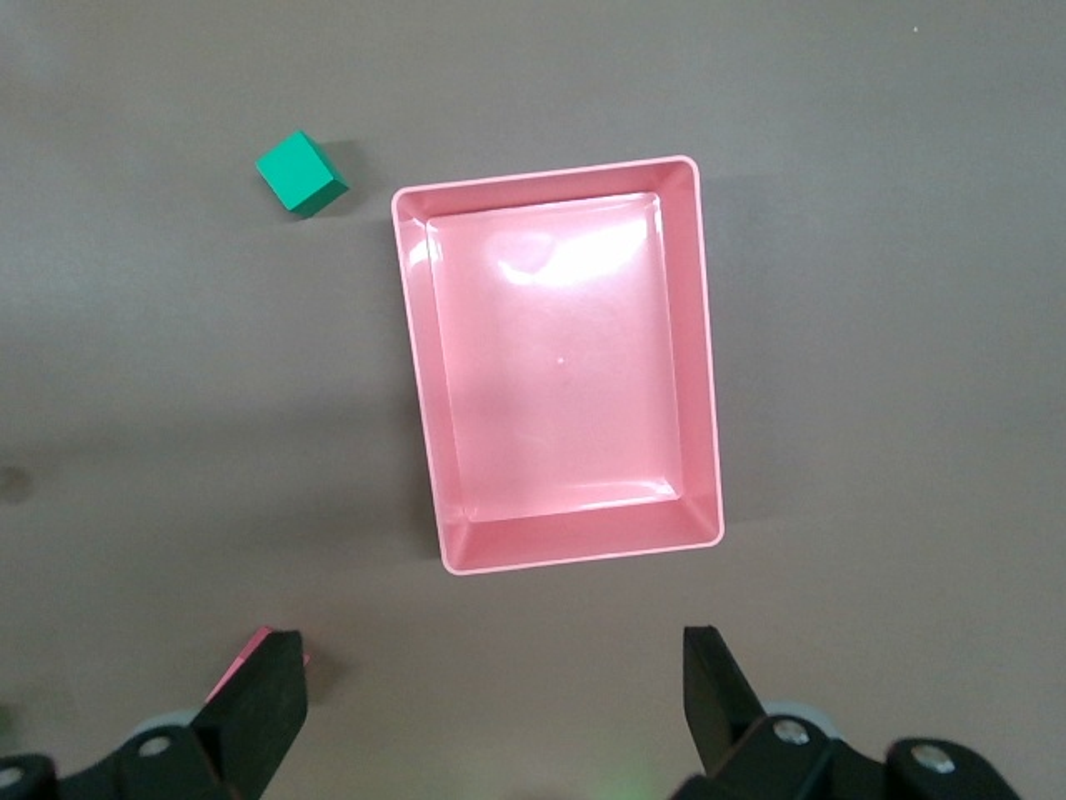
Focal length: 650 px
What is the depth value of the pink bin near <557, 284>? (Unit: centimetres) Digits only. 60.6
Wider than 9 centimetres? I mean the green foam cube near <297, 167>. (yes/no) No.
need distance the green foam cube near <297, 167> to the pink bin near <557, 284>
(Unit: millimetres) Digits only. 246
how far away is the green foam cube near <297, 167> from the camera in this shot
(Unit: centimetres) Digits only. 54.0
